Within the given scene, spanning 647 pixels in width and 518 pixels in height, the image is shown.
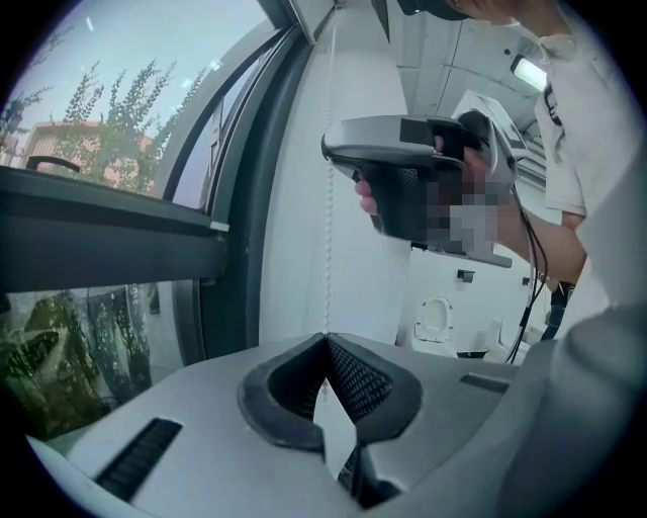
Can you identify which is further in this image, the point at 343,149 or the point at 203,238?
the point at 203,238

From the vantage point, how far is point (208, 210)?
187mm

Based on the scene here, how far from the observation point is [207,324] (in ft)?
0.83

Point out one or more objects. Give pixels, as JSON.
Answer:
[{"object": "chain", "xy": [331, 201]}]

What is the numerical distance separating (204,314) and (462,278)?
2.23 metres

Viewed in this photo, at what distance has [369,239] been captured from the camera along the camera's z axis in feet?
0.69

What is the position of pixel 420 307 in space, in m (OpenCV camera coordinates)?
(1.043, 0.538, 1.437)

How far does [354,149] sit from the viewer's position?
89 millimetres

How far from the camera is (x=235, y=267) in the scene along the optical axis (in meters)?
0.23

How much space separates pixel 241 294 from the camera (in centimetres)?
23.1

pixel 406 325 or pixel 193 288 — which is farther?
pixel 406 325

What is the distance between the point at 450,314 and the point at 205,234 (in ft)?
6.05

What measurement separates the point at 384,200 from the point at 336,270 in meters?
0.13

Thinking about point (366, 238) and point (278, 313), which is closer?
point (366, 238)

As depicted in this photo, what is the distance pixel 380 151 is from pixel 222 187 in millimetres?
222

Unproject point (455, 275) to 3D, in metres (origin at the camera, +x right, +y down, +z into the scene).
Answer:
(1.558, 0.217, 1.456)

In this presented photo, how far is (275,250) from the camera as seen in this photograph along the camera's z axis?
254 mm

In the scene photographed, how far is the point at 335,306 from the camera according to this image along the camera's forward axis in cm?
22.9
